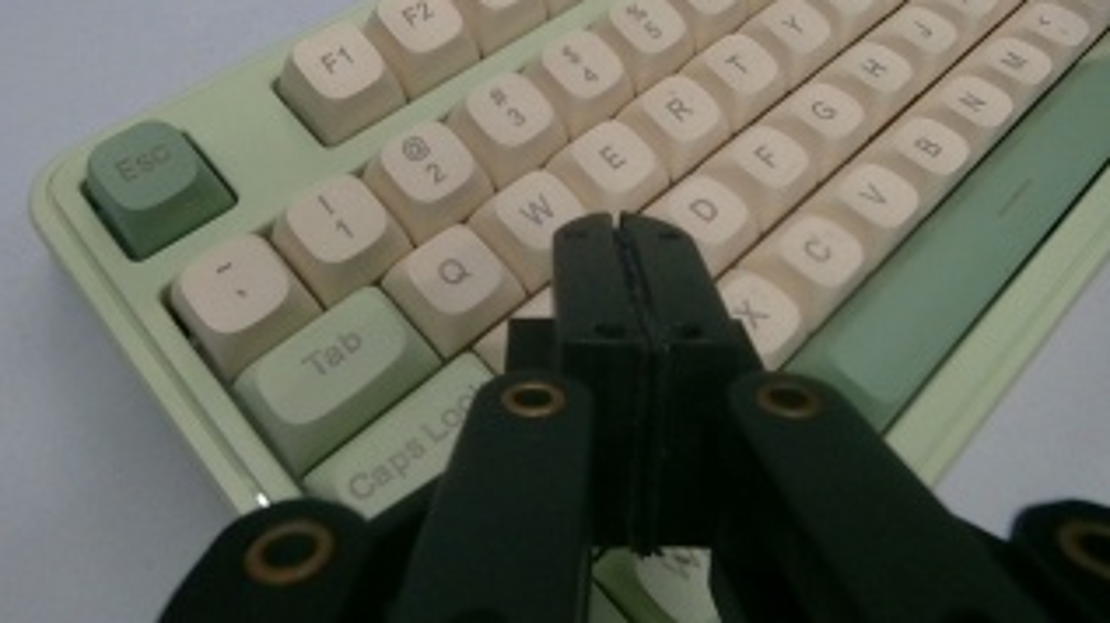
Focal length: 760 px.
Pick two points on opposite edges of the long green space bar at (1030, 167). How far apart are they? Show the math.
Actual size ≈ 1.8 cm
Edge pixels: (1003, 143), (1074, 205)
Apparent size = sqrt((1074 - 1003)^2 + (205 - 143)^2) = 94 px
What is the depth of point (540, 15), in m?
0.161
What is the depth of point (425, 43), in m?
0.146
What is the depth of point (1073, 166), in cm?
15.4
